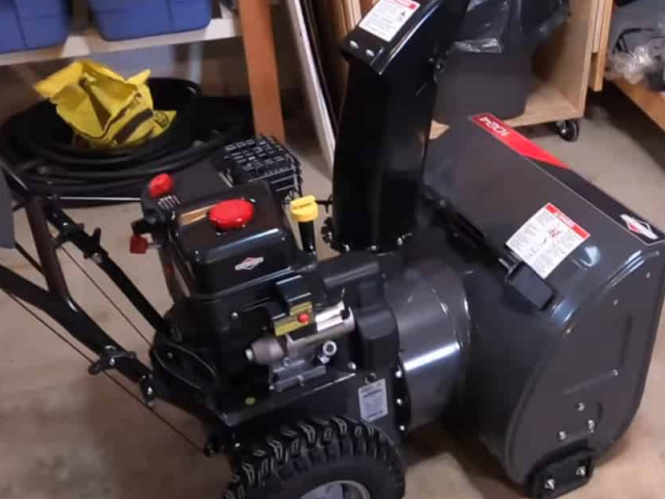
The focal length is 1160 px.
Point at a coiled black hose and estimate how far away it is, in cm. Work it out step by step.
Position in the image: (128, 166)
Endpoints: (10, 162), (250, 121)
Size in pixels = √((250 − 10)² + (162 − 121)²) = 243 px
True size ≈ 70.2 cm
Distance = focal length × true size / size in pixels = 1160 × 70.2 / 243 = 335.1 cm
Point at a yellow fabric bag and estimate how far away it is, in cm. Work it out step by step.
Position in the image: (105, 105)
Endpoints: (40, 80), (165, 129)
Size in pixels = √((165 − 40)² + (129 − 80)²) = 134 px
True size ≈ 37.8 cm
Distance = focal length × true size / size in pixels = 1160 × 37.8 / 134 = 327.2 cm
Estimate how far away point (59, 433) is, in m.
2.62
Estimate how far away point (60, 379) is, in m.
2.75
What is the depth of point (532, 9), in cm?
332.8
